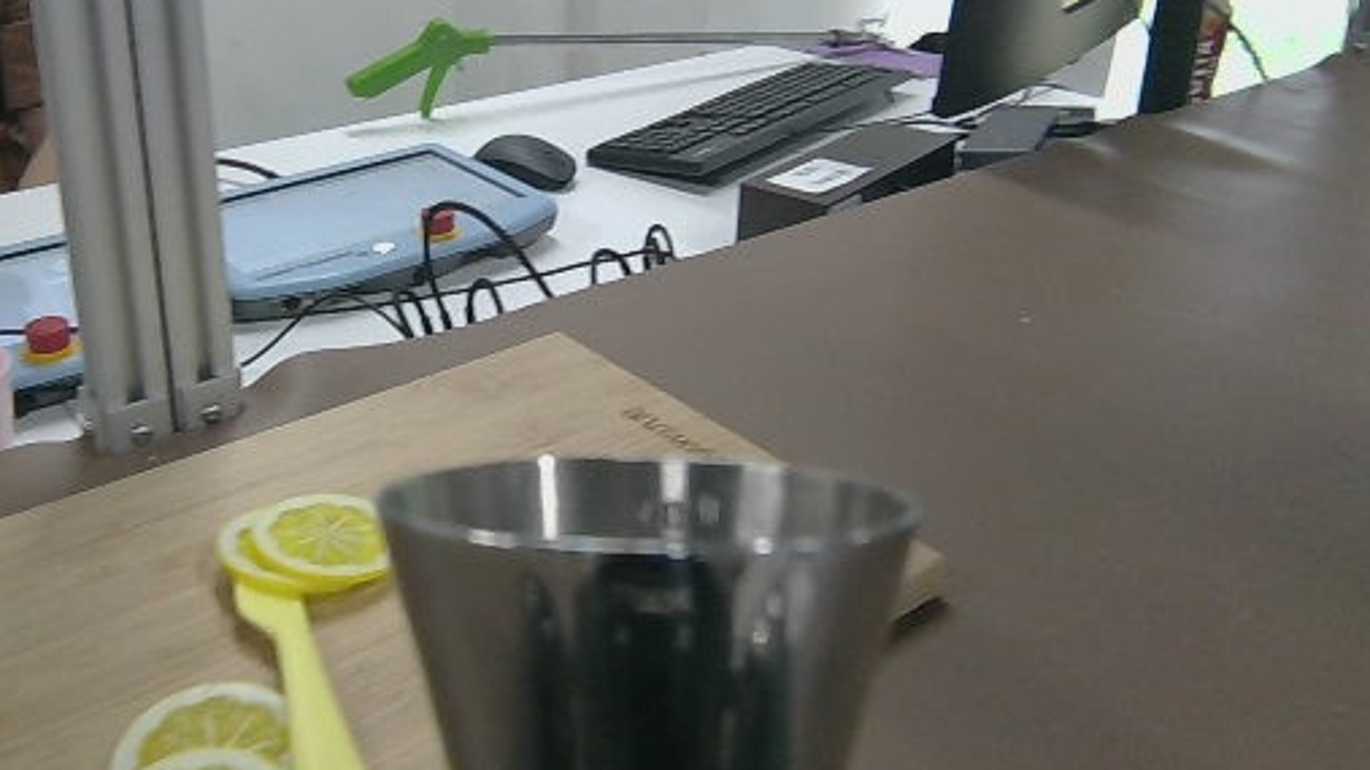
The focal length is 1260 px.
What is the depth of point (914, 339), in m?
0.671
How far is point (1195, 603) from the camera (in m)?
0.466
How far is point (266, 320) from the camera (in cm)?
92.2
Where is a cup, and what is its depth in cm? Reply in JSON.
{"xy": [652, 633], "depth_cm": 12.7}
